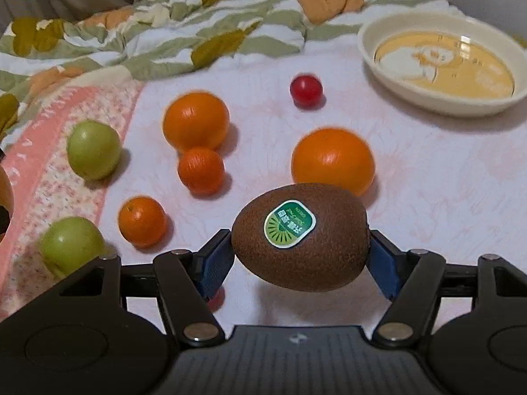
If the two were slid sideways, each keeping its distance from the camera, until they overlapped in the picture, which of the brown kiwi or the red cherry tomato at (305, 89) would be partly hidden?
The red cherry tomato.

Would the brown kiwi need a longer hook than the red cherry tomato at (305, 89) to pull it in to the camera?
No.

